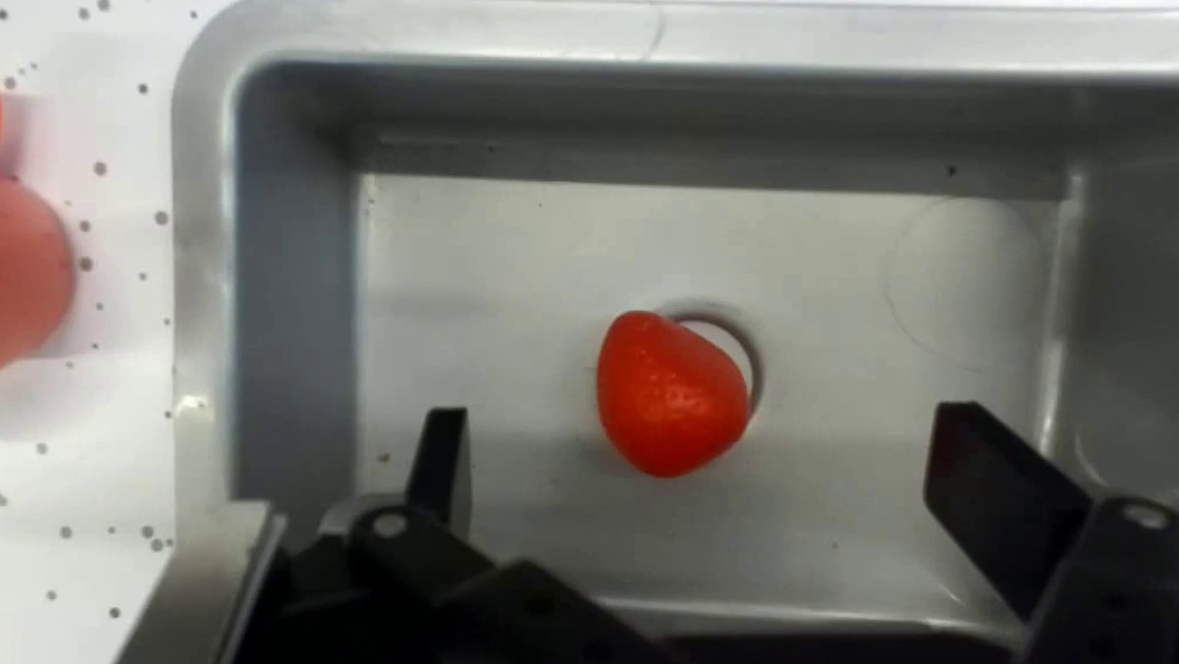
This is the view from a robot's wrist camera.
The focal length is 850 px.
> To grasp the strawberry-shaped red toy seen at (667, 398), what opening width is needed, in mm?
45 mm, roughly.
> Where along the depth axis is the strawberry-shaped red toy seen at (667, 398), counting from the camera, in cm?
The strawberry-shaped red toy seen at (667, 398) sits about 22.2 cm away.
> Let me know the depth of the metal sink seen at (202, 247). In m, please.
About 0.198 m from the camera.
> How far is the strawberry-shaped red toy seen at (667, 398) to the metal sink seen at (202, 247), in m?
Straight line: 0.120 m.
